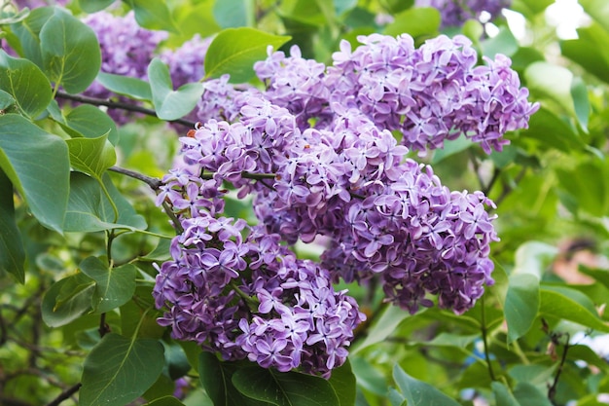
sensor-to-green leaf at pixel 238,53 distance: 23.5 inches
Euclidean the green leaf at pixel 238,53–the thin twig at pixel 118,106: 2.8 inches
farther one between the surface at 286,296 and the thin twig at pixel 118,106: the thin twig at pixel 118,106
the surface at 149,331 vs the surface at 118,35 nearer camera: the surface at 149,331
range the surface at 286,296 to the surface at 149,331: 3.4 inches
